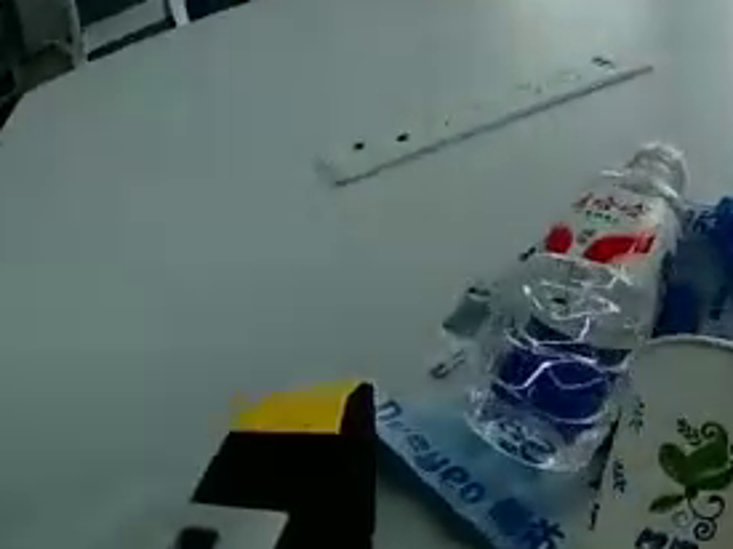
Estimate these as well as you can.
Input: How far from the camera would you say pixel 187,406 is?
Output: 28.5 centimetres from the camera.
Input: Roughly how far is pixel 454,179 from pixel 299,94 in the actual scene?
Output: Best guess: 22.2 centimetres.
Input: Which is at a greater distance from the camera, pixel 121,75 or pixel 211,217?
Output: I'd go with pixel 121,75.
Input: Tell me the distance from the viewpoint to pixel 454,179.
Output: About 36.5 centimetres from the camera.
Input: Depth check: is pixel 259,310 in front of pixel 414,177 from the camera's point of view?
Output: Yes
